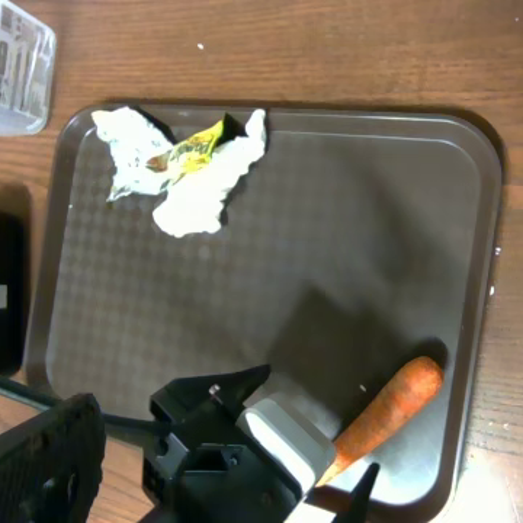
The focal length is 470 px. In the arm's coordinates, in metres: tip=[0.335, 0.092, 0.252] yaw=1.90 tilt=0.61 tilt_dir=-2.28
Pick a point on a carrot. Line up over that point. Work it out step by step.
Carrot: at (414, 385)
Where the gripper would land: (443, 337)
Offset right in the image ≈ -0.017 m
Offset up in the image ≈ -0.031 m
Image right, in the arm's axes = (cos(yaw), sin(yaw)) = (cos(1.90), sin(1.90)) = (-0.323, 0.946)
Image up, in the arm's axes = (-sin(yaw), cos(yaw)) = (-0.946, -0.323)
Move = offset right · image right + offset up · image up = -0.017 · (-0.323, 0.946) + (-0.031) · (-0.946, -0.323) = (0.035, -0.006) m
New position = tip + move = (0.335, 0.092) + (0.035, -0.006) = (0.370, 0.086) m
Length of the move = √(0.035² + (-0.006)²) = 0.036 m
Lined up before moving (within 0.02 m)? 0.036 ≥ 0.02, so no
